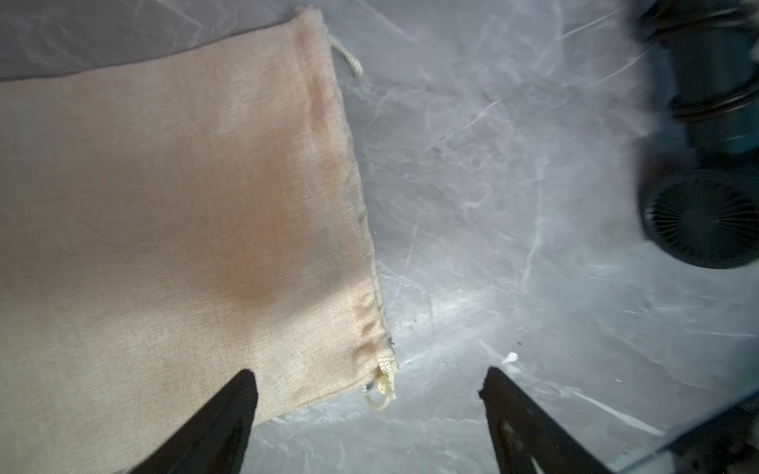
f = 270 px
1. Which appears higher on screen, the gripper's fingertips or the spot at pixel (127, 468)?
The gripper's fingertips
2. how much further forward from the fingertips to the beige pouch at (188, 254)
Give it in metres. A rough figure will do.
About 0.07 metres
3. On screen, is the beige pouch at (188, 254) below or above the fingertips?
Above
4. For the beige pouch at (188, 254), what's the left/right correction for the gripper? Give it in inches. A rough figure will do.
4 inches left
